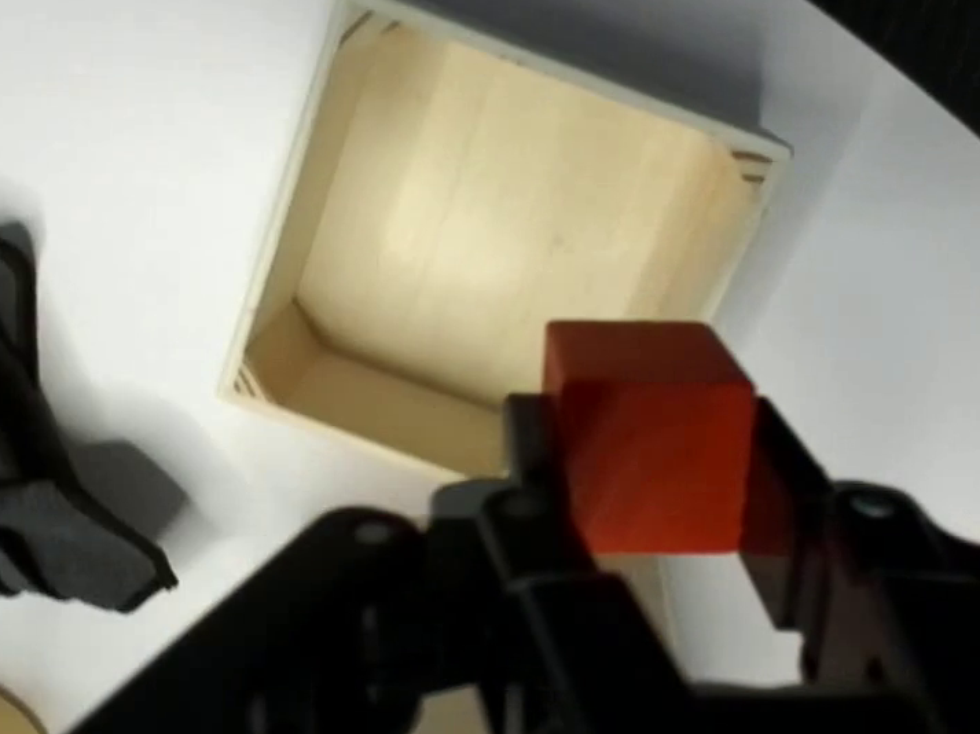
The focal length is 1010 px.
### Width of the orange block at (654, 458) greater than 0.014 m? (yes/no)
yes

